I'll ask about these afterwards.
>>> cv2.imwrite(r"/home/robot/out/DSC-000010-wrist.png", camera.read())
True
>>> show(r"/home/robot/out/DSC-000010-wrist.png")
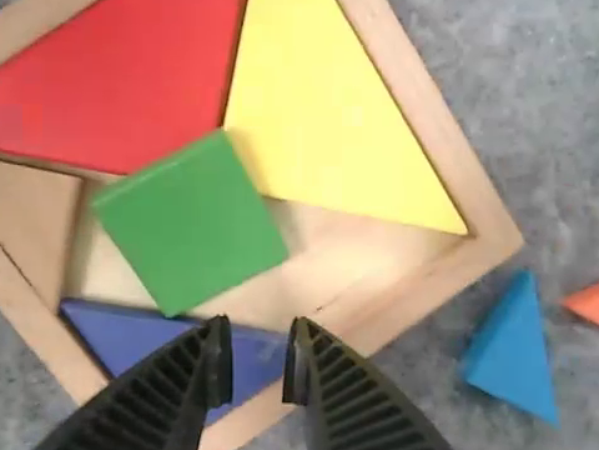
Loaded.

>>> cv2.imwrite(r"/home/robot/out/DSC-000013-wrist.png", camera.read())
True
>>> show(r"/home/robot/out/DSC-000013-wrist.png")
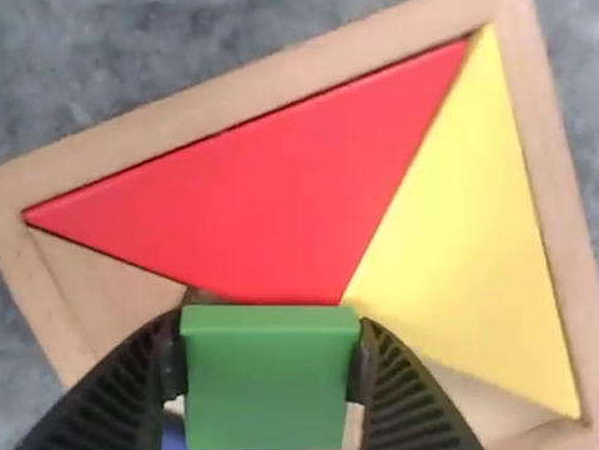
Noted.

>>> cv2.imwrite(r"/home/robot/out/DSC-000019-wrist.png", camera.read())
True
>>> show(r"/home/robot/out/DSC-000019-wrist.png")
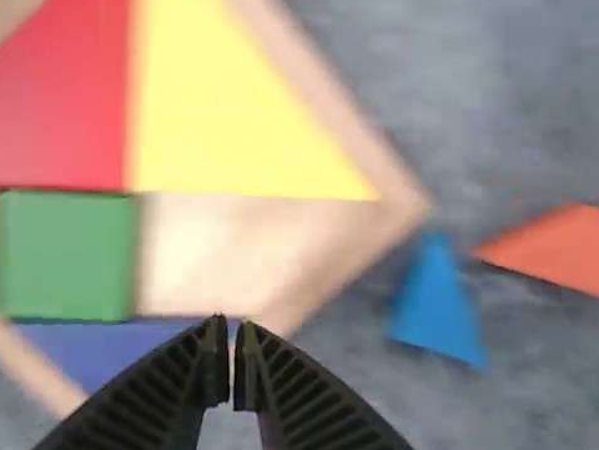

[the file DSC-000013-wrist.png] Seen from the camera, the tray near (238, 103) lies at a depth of 0.112 m.
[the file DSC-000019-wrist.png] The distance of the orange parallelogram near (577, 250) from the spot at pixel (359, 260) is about 0.066 m.
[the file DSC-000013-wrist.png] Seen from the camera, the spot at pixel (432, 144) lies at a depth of 0.119 m.
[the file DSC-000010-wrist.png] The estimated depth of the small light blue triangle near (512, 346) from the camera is 0.159 m.
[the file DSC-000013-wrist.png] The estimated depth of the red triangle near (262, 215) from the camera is 0.117 m.
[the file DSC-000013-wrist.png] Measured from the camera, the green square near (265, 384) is 0.115 m away.
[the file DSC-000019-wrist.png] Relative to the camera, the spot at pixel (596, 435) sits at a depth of 0.195 m.
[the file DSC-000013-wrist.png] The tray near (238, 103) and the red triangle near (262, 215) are 0.023 m apart.
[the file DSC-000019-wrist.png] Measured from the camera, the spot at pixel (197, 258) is 0.165 m away.
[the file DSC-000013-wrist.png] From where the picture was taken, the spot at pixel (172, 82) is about 0.117 m away.
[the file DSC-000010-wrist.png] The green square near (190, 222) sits 0.135 m from the camera.
